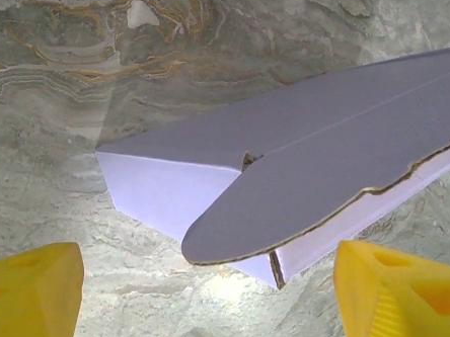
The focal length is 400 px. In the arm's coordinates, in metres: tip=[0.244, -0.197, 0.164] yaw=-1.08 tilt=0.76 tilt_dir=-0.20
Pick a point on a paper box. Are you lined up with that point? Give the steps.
Paper box: pixel (260, 180)
Where the gripper would land if it went straight down: (69, 204)
Offset right in the picture ≈ 0.021 m
Offset up in the picture ≈ 0.018 m
Picture right, in the arm's axes = (cos(yaw), sin(yaw)) = (cos(-1.08), sin(-1.08)) = (0.471, -0.882)
Picture up, in the arm's axes = (-sin(yaw), cos(yaw)) = (0.882, 0.471)
Move = offset right · picture right + offset up · picture up = 0.021 · (0.471, -0.882) + 0.018 · (0.882, 0.471) = (0.026, -0.010) m
New position = tip + move = (0.244, -0.197) + (0.026, -0.010) = (0.270, -0.207) m
Distance to move = √(0.026² + (-0.010)²) = 0.028 m
Lined up (within 0.02 m)? 0.028 ≥ 0.02, so no
